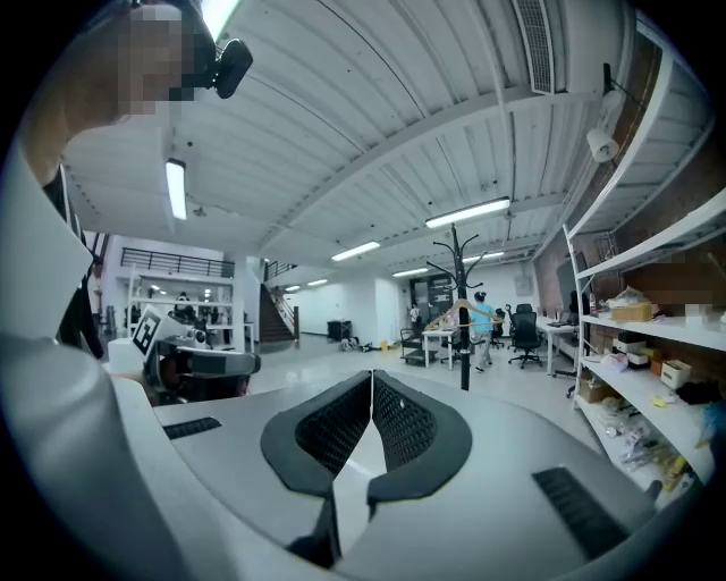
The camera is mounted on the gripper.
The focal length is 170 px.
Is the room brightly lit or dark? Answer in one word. Bright
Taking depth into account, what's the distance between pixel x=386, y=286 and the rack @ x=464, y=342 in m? Around 4.65 m, point to point.
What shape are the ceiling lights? Long and rectangular
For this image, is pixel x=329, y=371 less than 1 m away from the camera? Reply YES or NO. NO
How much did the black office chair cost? Can't tell from the photo
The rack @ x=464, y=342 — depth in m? Roughly 0.88 m.
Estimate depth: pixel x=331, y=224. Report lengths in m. The camera is 3.05 m from pixel x=331, y=224.
